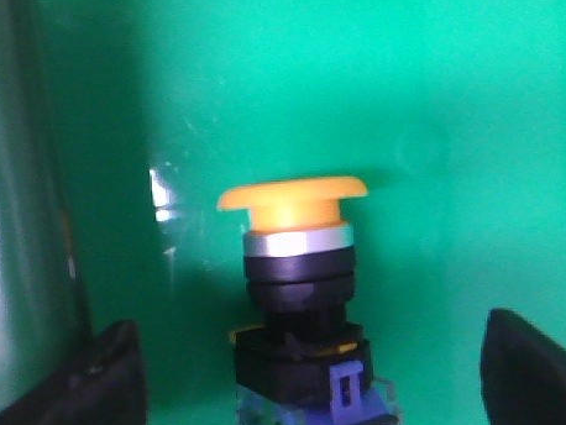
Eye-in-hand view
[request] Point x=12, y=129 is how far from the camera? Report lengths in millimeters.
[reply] Close to 107 millimeters.
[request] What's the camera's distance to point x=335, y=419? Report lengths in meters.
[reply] About 0.136 meters from the camera.
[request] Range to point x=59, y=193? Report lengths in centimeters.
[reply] Around 11.3 centimeters.
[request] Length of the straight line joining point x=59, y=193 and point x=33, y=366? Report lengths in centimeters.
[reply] My estimate is 3.1 centimeters.
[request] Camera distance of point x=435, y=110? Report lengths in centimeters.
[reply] Roughly 18.1 centimeters.
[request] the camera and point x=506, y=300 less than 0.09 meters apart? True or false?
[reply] False
